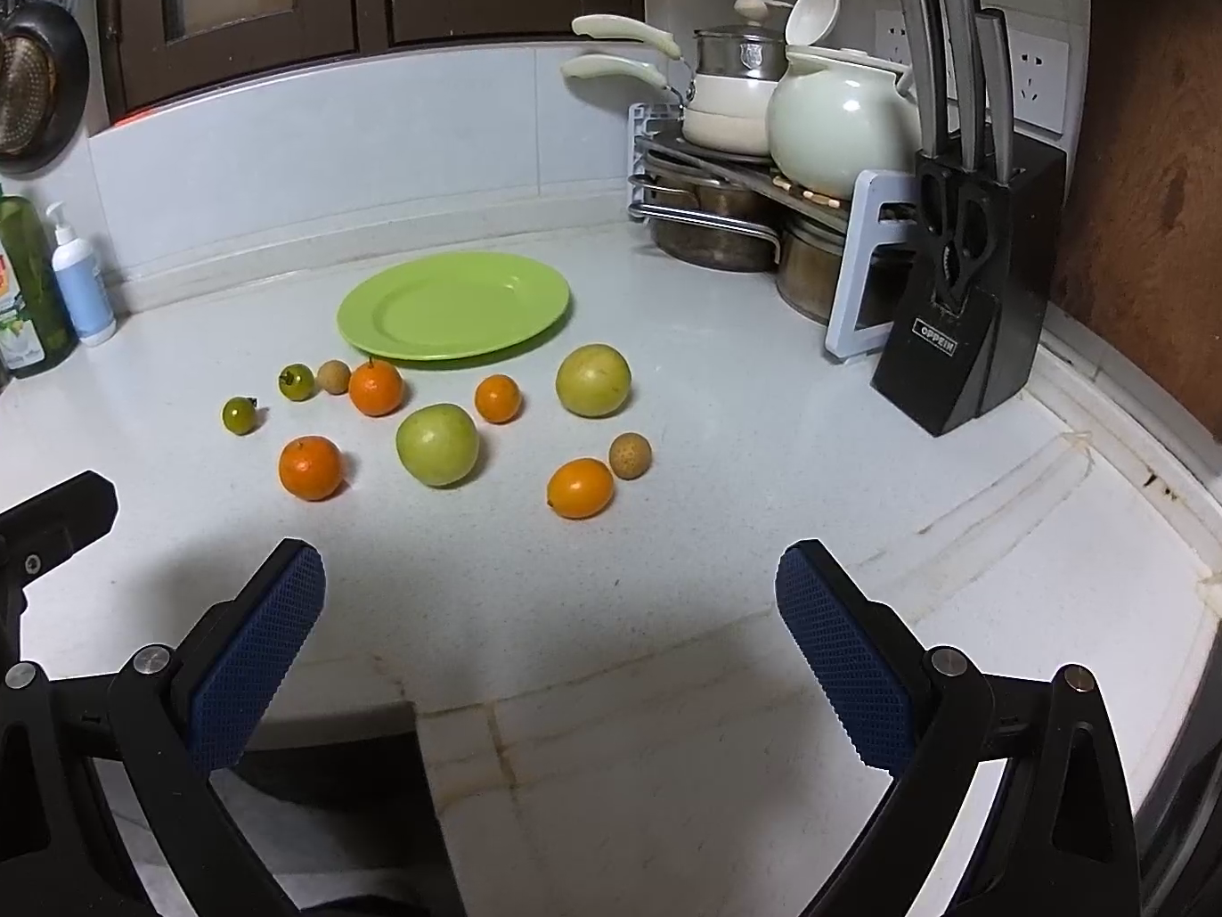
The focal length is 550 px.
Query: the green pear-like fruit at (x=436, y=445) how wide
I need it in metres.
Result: 0.050 m
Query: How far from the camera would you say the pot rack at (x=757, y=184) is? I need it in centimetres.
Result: 46.7 cm
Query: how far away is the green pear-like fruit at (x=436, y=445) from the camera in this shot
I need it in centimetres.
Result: 31.0 cm
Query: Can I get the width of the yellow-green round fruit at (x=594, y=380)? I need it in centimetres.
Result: 5.2 cm
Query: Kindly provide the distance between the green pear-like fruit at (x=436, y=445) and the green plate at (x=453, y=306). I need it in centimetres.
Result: 24.4 cm
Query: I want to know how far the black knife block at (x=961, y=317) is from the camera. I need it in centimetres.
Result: 31.3 cm
